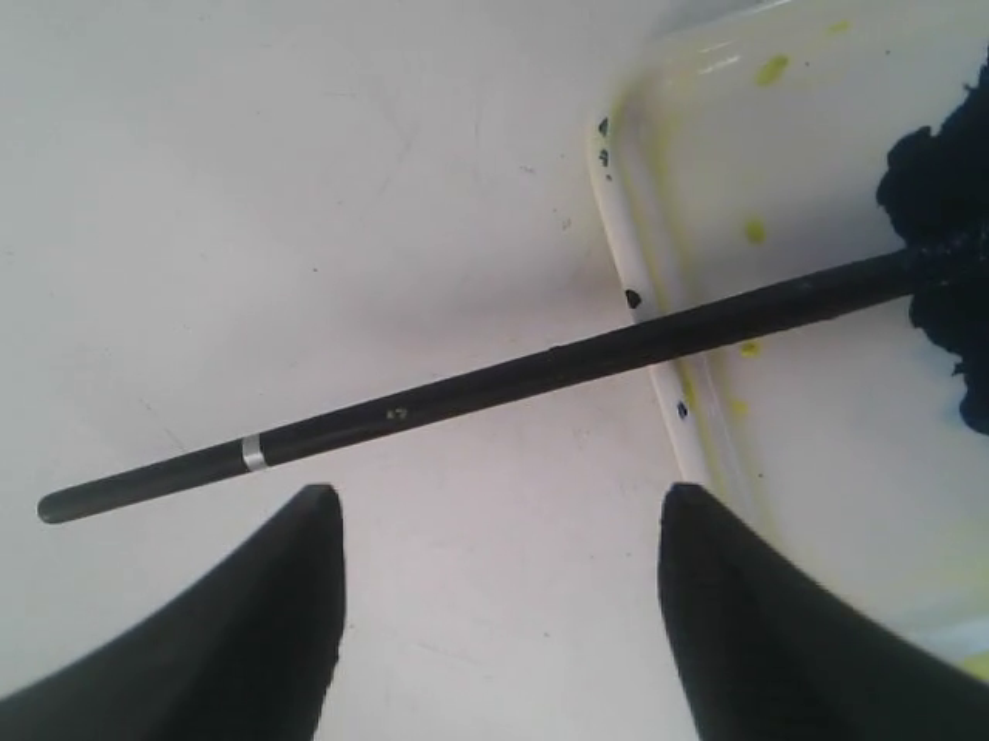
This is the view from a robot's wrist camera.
Gripper-to-white tray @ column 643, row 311 alignment offset, please. Use a full sentence.
=> To aim the arm at the white tray, jog it 4.1 cm right and 0.4 cm up.
Gripper-to-black paint blob alignment offset, please. Use a full sentence.
=> To aim the arm at the black paint blob, jog it 12.6 cm right and 2.3 cm up.
State the lateral offset of the thin black brush with respect to the gripper tips. Use a full sentence.
=> The left/right displacement of the thin black brush relative to the tool tip is 0.3 cm right.
What advance is still needed to bring the fingertips level with the thin black brush? Use a full sentence.
=> Moving straight along its axis, the tool tip reaches the level of the thin black brush after 8.2 cm.
Along the approach direction, how far is the black paint blob past the fingertips? Use a full sentence.
=> The approach depth from the fingertips to the black paint blob is about 11.4 cm.
